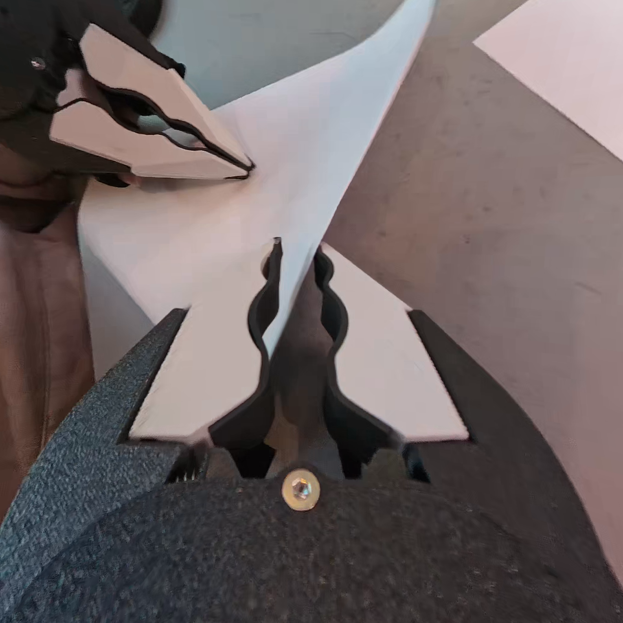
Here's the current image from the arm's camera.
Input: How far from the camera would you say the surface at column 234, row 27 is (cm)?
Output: around 22.5 cm
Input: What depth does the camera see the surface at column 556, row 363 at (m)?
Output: around 0.126 m
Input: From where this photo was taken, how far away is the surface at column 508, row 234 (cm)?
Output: around 13.8 cm
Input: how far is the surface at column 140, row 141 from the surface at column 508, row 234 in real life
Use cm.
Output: around 19.0 cm
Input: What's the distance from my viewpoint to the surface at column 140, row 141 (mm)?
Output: around 169 mm
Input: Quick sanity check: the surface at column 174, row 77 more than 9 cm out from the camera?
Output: yep
